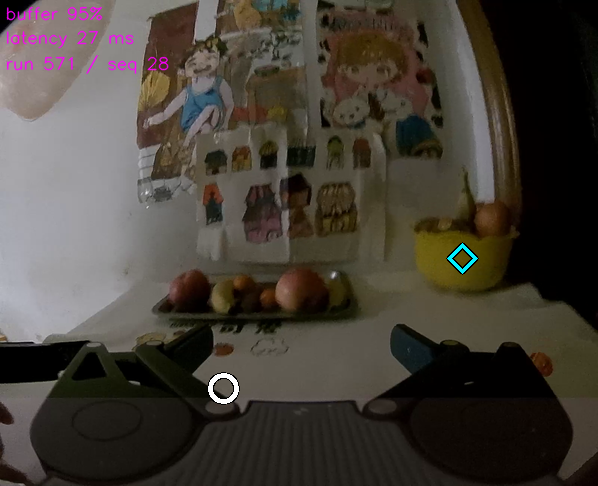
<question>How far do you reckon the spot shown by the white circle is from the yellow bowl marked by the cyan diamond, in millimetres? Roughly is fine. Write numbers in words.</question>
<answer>three hundred fifty-three millimetres</answer>
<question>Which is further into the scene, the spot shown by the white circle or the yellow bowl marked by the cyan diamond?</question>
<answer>the yellow bowl marked by the cyan diamond</answer>
